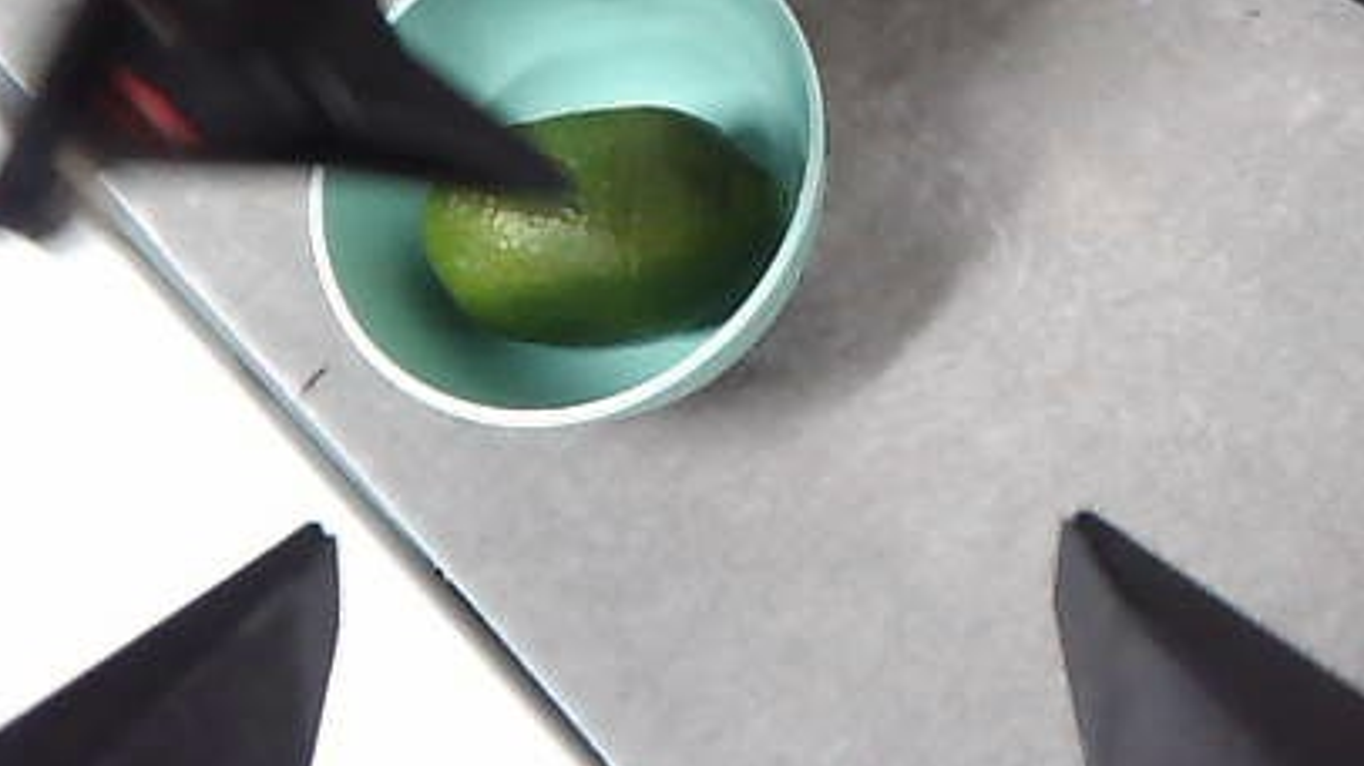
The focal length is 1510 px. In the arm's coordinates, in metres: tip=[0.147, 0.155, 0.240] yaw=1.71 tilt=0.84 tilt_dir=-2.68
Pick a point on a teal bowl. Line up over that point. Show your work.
Teal bowl: at (687, 31)
Where the gripper would land: (1039, 751)
Offset right in the image ≈ -0.064 m
Offset up in the image ≈ 0.160 m
Image right, in the arm's axes = (cos(yaw), sin(yaw)) = (cos(1.71), sin(1.71)) = (-0.139, 0.990)
Image up, in the arm's axes = (-sin(yaw), cos(yaw)) = (-0.990, -0.139)
Move = offset right * image right + offset up * image up = -0.064 * (-0.139, 0.990) + 0.160 * (-0.990, -0.139) = (-0.150, -0.086) m
Goal = tip + move = (0.147, 0.155) + (-0.150, -0.086) = (-0.003, 0.069) m
Length of the move = sqrt((-0.150)^2 + (-0.086)^2) = 0.173 m
Lined up already (within 0.02 m)? 0.173 >= 0.02, so no
